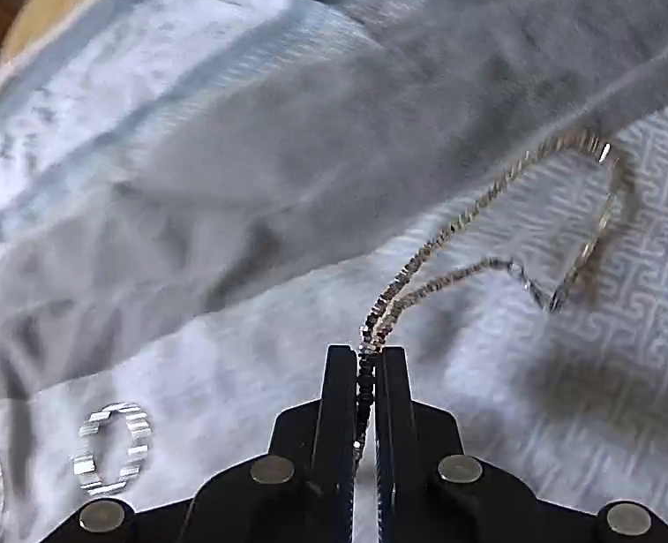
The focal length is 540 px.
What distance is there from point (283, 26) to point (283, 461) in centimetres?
31.3

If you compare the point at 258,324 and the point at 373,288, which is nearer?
the point at 373,288

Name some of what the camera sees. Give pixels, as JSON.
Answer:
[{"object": "silver chain bracelet", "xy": [581, 239]}]

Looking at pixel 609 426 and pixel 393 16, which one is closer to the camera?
pixel 609 426

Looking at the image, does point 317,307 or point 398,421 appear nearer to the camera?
point 398,421

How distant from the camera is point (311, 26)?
0.306m

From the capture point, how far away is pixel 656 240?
0.121 metres

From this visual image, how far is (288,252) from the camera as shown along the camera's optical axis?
19.7 cm

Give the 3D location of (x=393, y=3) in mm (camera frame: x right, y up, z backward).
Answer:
(31, 145, -270)

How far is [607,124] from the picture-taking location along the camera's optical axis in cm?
14.7

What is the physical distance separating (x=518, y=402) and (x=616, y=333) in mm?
29

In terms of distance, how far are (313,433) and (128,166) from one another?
0.298 m

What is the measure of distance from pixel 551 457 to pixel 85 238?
0.953ft

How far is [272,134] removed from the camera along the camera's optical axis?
251 millimetres

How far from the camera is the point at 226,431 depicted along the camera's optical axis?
0.171 meters

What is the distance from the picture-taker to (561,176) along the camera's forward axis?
148 millimetres

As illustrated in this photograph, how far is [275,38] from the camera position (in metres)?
0.328

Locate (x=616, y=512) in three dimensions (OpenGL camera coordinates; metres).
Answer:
(0.039, -0.035, -0.064)
